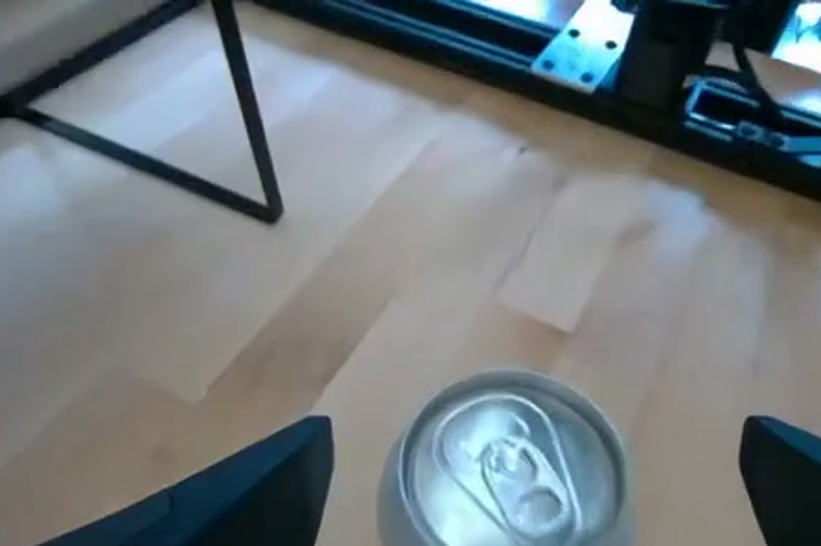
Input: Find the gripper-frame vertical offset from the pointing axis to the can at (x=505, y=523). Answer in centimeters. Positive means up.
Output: -3
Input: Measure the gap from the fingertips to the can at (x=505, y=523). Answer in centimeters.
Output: 4
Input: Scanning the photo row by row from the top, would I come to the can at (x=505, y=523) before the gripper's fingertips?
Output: no
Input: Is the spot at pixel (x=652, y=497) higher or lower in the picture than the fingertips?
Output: lower
